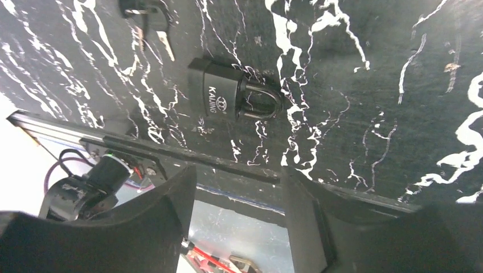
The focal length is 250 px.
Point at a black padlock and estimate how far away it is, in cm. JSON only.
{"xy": [219, 83], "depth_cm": 21.5}
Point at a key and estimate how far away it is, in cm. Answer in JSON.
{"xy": [158, 20], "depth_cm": 21.6}
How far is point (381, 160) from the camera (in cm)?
23.8
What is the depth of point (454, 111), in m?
0.18
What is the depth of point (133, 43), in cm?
25.2
